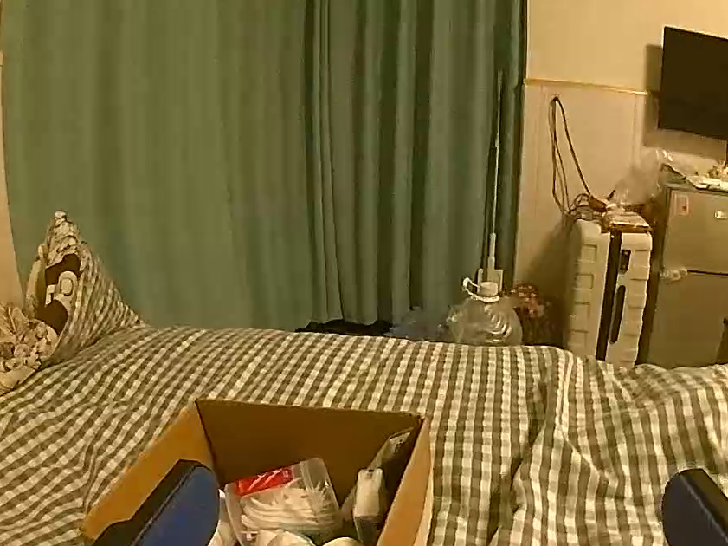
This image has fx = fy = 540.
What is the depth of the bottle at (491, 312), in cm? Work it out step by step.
Actual span ~ 22.6 cm
Edges: (449, 312), (515, 312)
Span in pixels = 515 - 449 = 66 px
Depth = focal length * actual span / span in pixels = 540 * 22.6 / 66 = 184.9 cm
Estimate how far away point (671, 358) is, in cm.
190.2
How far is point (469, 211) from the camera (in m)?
2.29
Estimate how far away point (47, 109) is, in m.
0.79
